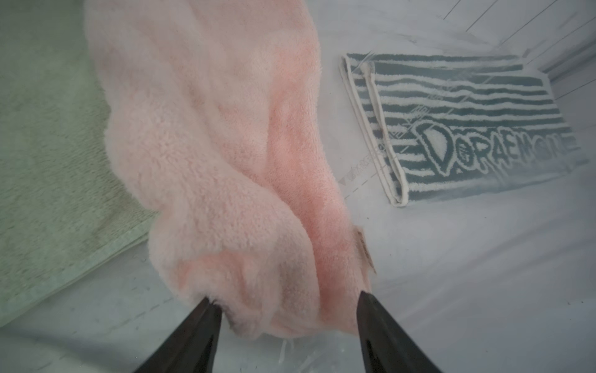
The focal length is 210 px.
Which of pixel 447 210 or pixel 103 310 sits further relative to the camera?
pixel 447 210

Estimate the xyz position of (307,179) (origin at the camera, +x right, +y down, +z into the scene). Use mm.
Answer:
(12, -5, 163)

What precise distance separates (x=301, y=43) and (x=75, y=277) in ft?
0.744

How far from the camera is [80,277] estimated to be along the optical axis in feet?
0.437

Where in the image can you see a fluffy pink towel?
[226, 145]

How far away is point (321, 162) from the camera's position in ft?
0.543

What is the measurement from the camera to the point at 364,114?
23.8 cm

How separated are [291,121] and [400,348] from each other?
0.485ft

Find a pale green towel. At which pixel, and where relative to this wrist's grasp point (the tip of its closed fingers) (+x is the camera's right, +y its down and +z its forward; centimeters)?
[48,145], offset (-16.0, -7.6, 4.1)

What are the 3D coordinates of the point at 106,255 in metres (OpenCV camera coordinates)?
(-0.120, 0.041, 0.135)

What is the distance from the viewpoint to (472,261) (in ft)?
0.718

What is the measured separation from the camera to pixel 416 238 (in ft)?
0.686

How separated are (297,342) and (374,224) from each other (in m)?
0.116

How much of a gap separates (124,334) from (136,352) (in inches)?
0.51

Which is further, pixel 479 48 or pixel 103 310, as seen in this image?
pixel 479 48

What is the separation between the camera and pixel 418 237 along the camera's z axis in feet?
0.690

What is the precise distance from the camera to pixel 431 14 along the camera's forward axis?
363 mm

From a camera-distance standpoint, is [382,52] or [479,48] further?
[479,48]

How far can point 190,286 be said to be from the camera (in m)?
0.088
